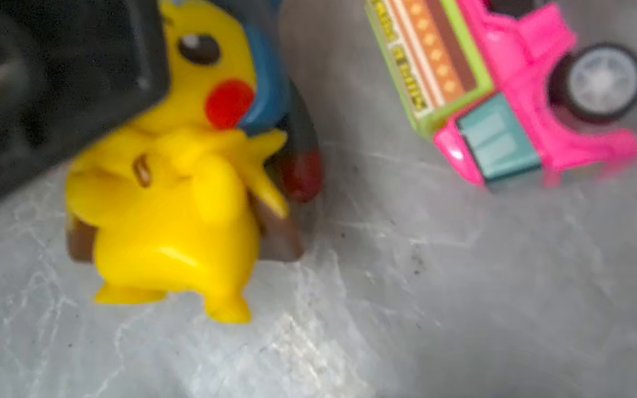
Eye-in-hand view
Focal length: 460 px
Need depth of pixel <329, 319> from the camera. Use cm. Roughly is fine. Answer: approximately 10 centimetres
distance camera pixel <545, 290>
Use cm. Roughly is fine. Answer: approximately 9 centimetres
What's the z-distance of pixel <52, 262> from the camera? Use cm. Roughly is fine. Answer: approximately 13 centimetres
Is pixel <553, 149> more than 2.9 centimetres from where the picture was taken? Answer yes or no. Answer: yes
